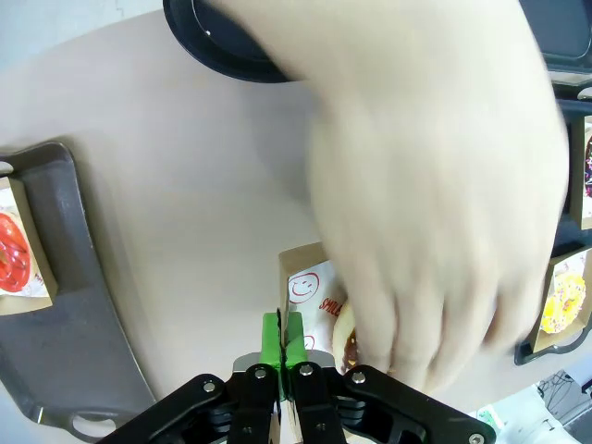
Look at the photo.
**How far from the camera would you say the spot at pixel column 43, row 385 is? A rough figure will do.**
approximately 36 centimeters

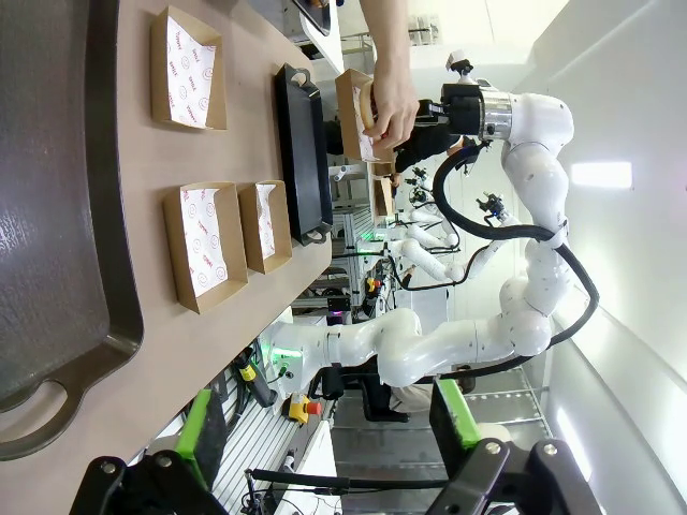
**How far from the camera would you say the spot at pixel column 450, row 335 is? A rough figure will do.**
approximately 91 centimeters

